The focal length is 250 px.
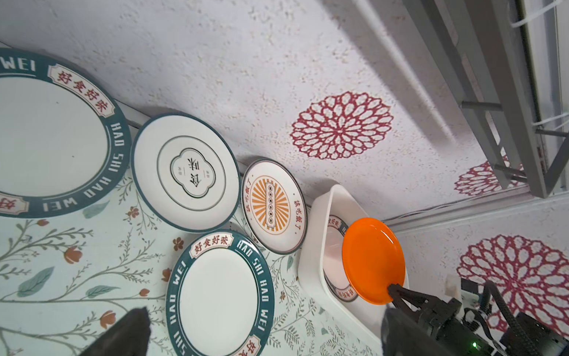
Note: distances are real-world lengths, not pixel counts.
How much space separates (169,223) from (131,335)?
0.838 ft

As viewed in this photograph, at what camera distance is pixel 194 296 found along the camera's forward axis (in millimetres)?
328

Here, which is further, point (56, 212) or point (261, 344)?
point (261, 344)

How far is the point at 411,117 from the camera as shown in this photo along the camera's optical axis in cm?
42.3

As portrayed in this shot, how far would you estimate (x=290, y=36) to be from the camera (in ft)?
0.97

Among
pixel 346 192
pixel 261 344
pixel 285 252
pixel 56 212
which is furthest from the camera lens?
pixel 346 192

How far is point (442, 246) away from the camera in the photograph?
715 millimetres

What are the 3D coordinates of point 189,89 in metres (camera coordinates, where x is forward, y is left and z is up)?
(0.356, 0.142, 0.122)

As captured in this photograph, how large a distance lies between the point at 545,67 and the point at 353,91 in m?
0.20

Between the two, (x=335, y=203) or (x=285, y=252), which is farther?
(x=335, y=203)

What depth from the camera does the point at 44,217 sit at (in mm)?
224

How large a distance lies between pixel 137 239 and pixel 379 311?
618 millimetres

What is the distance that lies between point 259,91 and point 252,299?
30.3 centimetres

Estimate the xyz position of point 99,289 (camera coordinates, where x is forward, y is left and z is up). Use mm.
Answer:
(253, 203, -114)

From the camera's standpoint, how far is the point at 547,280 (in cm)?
57.0

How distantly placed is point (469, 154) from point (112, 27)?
2.036 ft

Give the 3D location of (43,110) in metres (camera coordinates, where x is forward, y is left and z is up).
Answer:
(0.263, 0.279, 0.073)

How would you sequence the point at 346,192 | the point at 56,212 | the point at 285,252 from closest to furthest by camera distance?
the point at 56,212, the point at 285,252, the point at 346,192

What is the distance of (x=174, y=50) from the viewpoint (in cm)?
30.2

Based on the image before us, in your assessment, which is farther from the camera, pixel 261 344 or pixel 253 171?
pixel 253 171

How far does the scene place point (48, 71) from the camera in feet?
0.89

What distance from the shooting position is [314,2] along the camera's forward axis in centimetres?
26.7

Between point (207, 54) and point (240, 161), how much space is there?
0.22m
